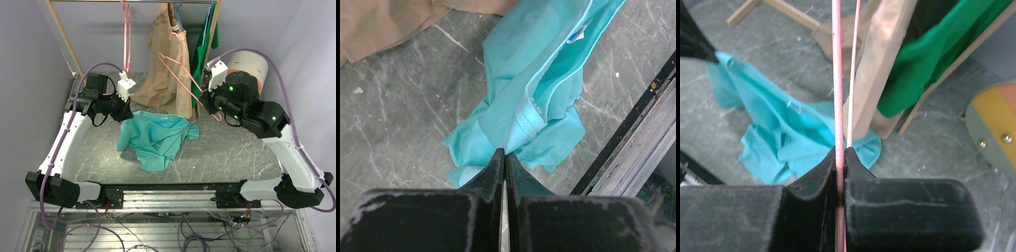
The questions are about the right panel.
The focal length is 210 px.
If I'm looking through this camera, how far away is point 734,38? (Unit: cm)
60.8

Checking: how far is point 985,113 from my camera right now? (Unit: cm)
47.8

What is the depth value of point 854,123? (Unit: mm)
302

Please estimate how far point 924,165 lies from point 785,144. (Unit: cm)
36.5

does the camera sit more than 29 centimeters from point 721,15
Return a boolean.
true

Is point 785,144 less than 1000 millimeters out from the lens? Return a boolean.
true

